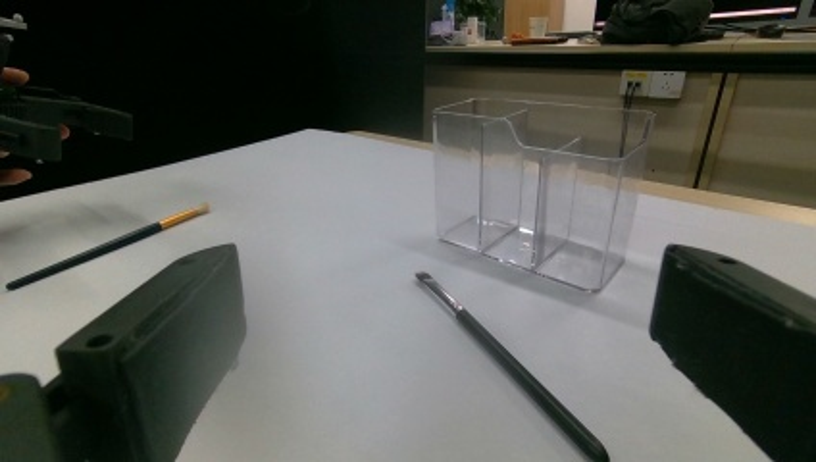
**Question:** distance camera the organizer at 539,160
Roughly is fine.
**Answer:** 24 cm

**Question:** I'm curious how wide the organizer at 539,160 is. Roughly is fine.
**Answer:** 13 cm

